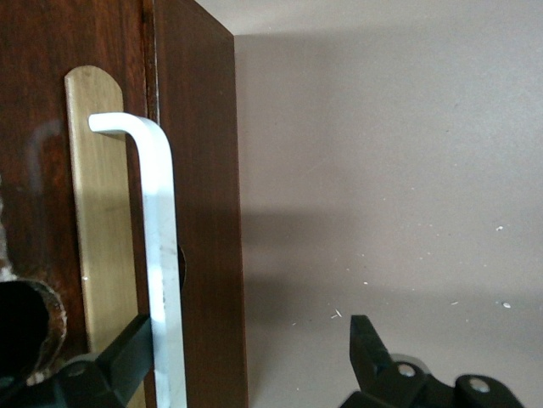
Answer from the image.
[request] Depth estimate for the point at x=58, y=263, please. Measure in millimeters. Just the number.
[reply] 126
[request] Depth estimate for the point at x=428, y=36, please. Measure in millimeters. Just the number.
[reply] 230
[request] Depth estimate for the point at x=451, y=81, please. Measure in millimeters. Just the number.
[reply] 228
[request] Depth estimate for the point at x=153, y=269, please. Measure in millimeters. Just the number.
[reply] 136
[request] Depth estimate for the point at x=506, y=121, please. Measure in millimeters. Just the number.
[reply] 220
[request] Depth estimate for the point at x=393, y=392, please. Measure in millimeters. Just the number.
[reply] 97
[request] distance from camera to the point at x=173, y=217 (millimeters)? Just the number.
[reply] 139
